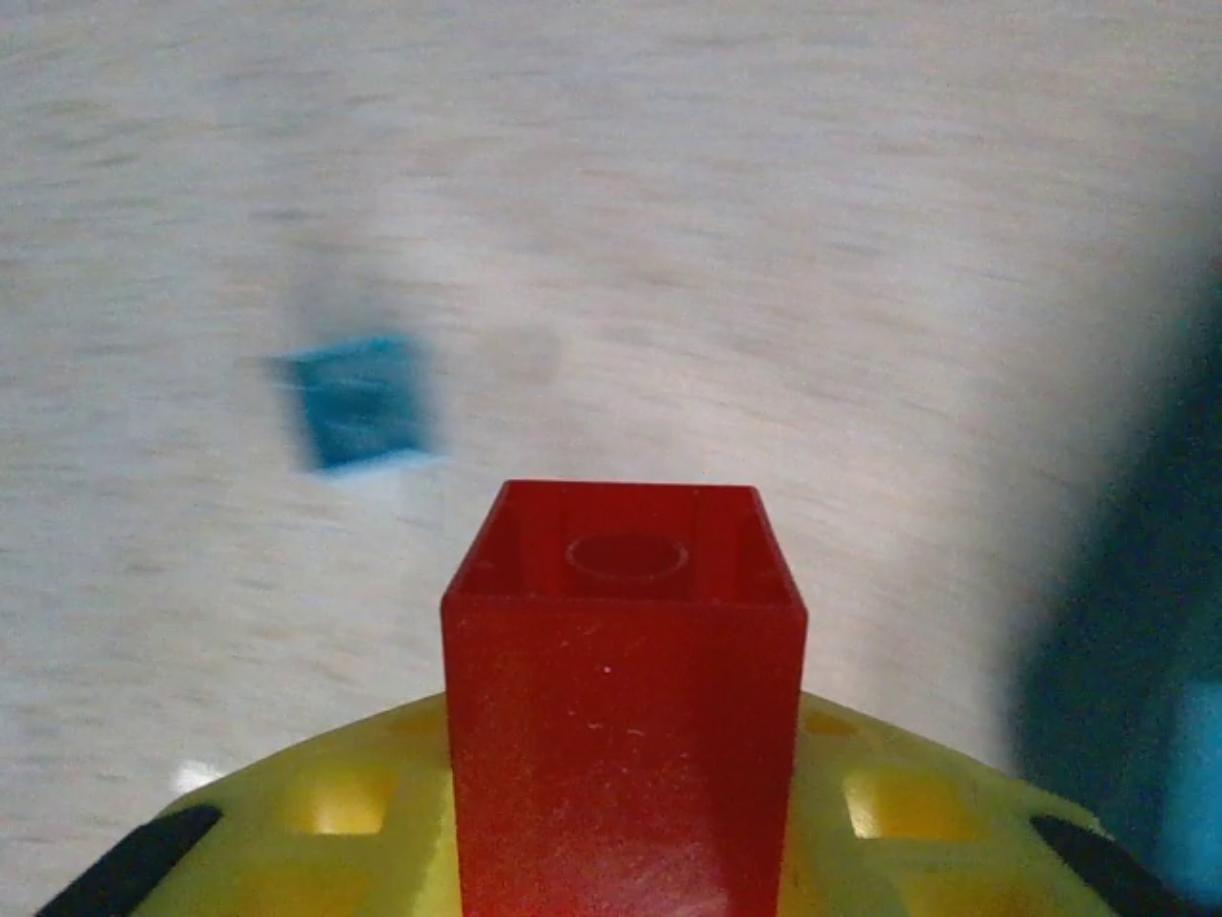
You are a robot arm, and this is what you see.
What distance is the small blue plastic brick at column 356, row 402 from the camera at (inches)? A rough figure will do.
7 in from the camera.
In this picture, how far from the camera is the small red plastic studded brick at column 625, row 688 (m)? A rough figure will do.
Roughly 0.06 m.
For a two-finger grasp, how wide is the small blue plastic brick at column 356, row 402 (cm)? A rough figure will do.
Just about 3 cm.
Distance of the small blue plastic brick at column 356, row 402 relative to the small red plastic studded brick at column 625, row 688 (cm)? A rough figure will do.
Estimated: 14 cm.
